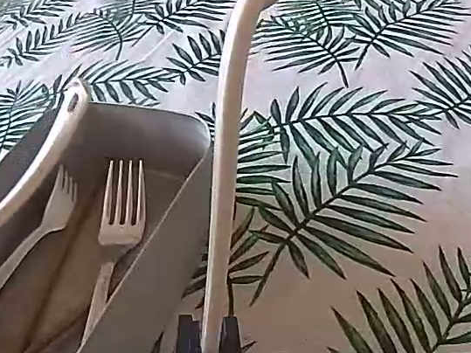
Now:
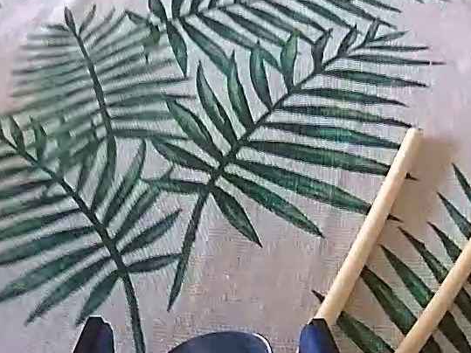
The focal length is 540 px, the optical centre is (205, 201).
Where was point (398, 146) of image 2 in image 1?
out of view
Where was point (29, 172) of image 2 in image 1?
out of view
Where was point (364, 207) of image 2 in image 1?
out of view
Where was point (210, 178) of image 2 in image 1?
out of view
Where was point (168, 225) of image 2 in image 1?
out of view
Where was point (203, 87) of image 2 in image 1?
out of view
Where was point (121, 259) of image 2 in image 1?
out of view
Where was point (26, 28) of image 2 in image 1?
out of view
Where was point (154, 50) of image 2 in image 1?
out of view
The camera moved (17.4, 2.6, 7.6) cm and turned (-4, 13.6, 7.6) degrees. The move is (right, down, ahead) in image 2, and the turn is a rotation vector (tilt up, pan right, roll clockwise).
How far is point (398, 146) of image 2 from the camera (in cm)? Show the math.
Match in image 1: out of view, so can't triangulate
Depth ≈ 17.7 cm
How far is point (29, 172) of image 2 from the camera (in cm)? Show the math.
Match in image 1: out of view, so can't triangulate
Depth ≈ 18.7 cm
